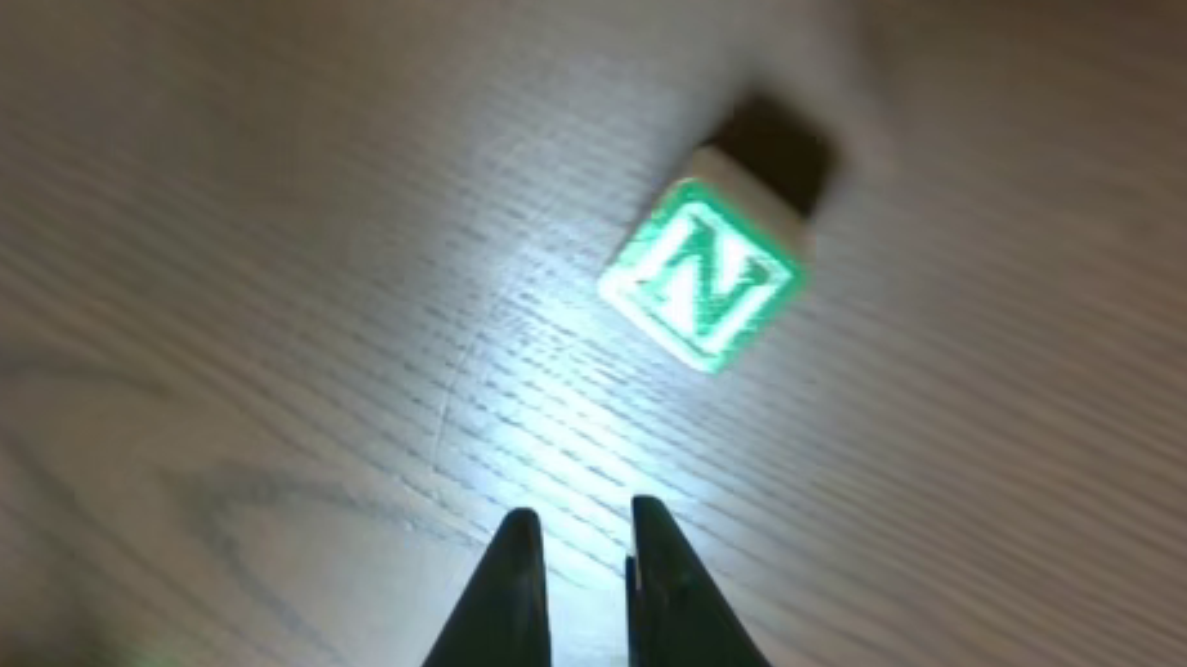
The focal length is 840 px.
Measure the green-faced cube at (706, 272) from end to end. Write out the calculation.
Real size ≈ 3.9 cm
Edges: (656, 338), (768, 193)
Size in the image = √((768 - 656)² + (338 - 193)²) = 183 px
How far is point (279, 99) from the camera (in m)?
0.202
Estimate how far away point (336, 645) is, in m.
0.257
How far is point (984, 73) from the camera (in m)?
0.161
